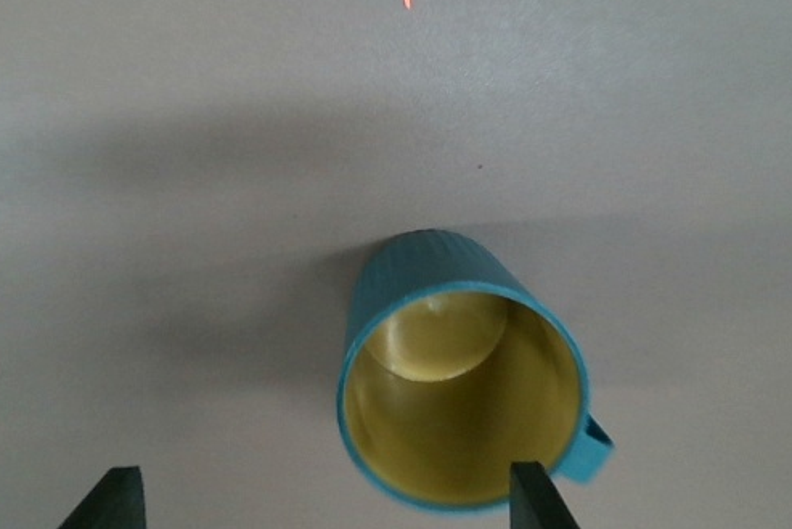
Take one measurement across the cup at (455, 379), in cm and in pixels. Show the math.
Actual size ≈ 11.5 cm
Endpoints: (405, 235), (499, 504)
Apparent size = √((499 - 405)² + (504 - 235)²) = 285 px
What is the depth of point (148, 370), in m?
0.305
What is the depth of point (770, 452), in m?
0.316
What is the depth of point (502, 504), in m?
0.215
